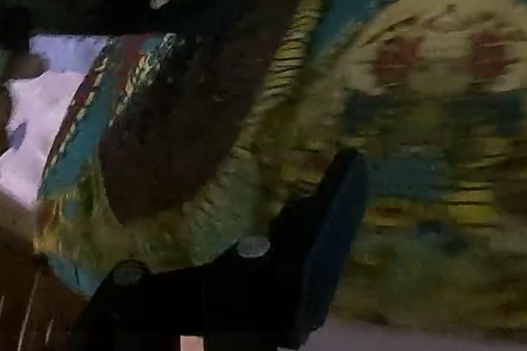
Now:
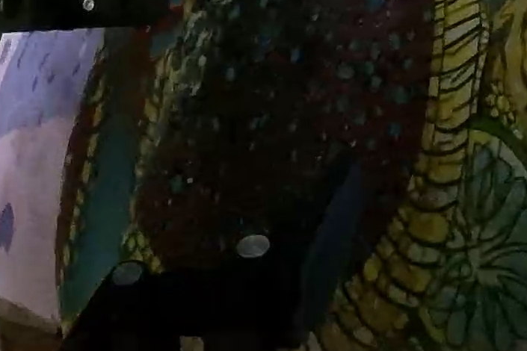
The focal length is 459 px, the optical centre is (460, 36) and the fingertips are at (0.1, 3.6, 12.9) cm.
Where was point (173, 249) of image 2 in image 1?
[111, 171]
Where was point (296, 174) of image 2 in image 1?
[177, 147]
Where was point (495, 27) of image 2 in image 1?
[298, 94]
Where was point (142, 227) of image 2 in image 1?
[99, 156]
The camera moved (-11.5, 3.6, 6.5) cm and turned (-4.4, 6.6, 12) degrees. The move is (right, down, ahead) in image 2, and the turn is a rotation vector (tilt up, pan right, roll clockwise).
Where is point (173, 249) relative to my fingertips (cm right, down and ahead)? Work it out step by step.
Match in image 1: (111, 171)
Lens distortion: too large to triangulate
Depth: about 13.7 cm
Right of the camera: about -11.1 cm
Down from the camera: about 8.2 cm
Offset = (right, down, depth) - fingertips = (-11.1, 8.2, 13.7) - (0.1, 3.6, 12.9) = (-11.2, 4.6, 0.8) cm
Between the fingers? no
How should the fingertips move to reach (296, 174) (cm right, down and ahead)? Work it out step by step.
Match in image 1: (177, 147)
Lens distortion: too large to triangulate
Depth: about 14.3 cm
Right of the camera: about -5.5 cm
Down from the camera: about 4.7 cm
Offset = (right, down, depth) - fingertips = (-5.5, 4.7, 14.3) - (0.1, 3.6, 12.9) = (-5.6, 1.1, 1.4) cm
Between the fingers? no
